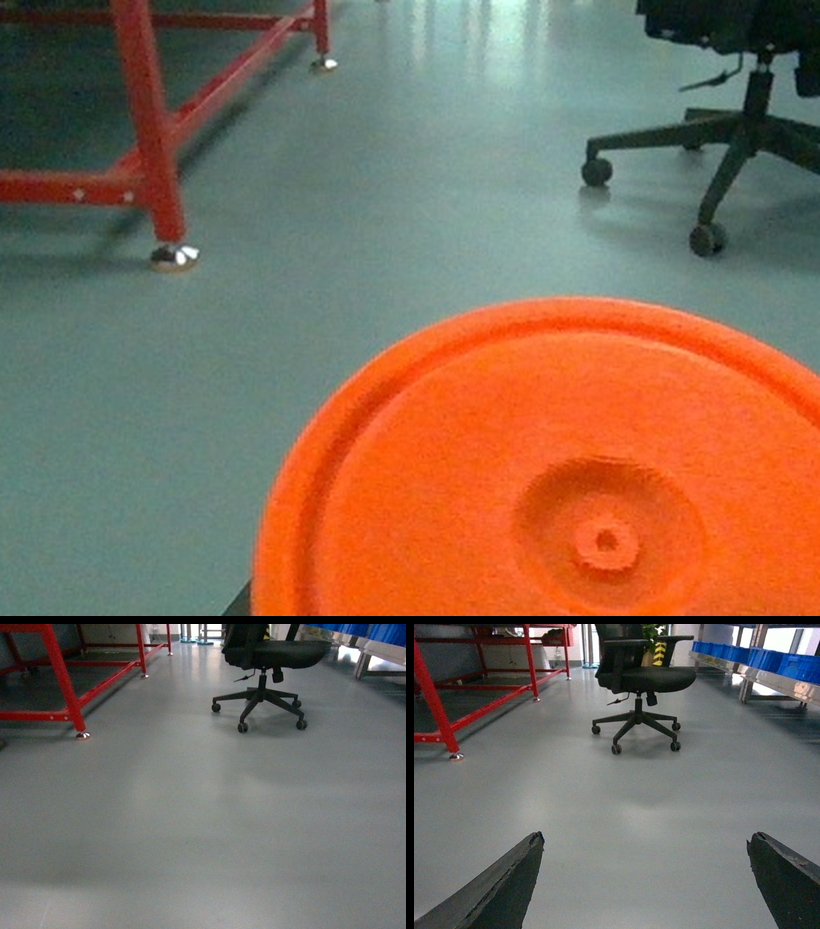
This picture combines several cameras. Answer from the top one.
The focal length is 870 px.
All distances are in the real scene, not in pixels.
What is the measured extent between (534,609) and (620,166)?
1.976 m

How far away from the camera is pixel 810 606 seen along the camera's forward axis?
5.9 cm

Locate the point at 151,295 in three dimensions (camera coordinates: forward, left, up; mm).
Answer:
(1390, 408, 18)

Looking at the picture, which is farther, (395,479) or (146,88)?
(146,88)

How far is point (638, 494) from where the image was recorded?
0.204 feet

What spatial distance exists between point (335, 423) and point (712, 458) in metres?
0.028

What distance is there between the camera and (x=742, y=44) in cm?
143.1

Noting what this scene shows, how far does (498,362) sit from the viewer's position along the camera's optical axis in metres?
0.067

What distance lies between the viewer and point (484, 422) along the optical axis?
6.5 centimetres

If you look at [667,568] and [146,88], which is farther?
[146,88]

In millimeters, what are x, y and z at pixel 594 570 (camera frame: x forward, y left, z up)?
(61, -13, -19)

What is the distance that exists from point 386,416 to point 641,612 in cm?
2.4

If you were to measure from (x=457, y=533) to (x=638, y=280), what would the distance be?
142.6 centimetres

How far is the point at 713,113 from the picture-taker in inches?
73.87

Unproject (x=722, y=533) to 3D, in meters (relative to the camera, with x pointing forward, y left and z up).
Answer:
(0.061, -0.023, -0.017)

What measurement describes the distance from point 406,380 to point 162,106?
1.400 m

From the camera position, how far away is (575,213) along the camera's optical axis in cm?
169.7

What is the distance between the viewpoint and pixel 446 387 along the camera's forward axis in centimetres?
6.6

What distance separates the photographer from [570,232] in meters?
1.621
